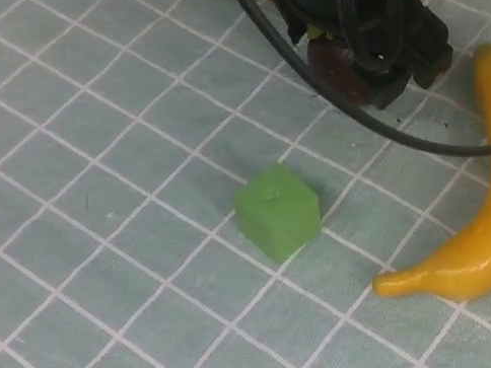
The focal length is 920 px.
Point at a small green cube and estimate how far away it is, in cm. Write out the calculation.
Pixel: (279, 214)
Opposite edges: (252, 178), (303, 245)
Apparent size = sqrt((303 - 252)**2 + (245 - 178)**2) = 84 px
Physical size ~ 4.7 cm
Depth = focal length * physical size / apparent size = 920 * 4.7 / 84 = 51.5 cm
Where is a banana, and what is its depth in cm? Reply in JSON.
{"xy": [477, 260], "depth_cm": 48.2}
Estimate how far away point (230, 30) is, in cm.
63.1
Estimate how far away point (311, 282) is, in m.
0.514
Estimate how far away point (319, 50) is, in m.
0.506
